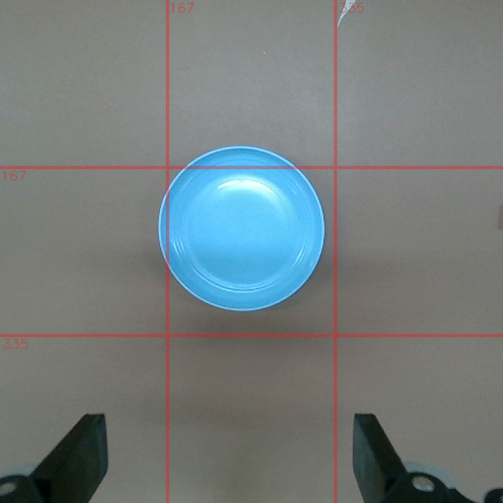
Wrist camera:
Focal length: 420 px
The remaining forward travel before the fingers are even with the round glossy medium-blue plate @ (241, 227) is 361 mm.
